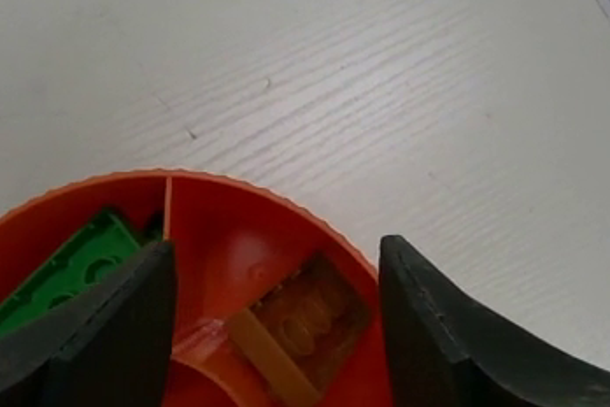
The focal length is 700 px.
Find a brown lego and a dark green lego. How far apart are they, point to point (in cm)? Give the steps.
Brown lego: pixel (300, 332), depth ≈ 18.8 cm
Dark green lego: pixel (93, 253), depth ≈ 20.7 cm
Difference in the image plane ≈ 6.5 cm
Depth difference = 20.7 - 18.8 = 1.9 cm
Straight-line distance = √(difference in the image plane² + depth difference²) = √(6.5² + 1.9²) = 6.8 cm
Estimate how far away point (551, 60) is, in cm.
28.6
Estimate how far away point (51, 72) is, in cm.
28.5
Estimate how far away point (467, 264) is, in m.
0.272
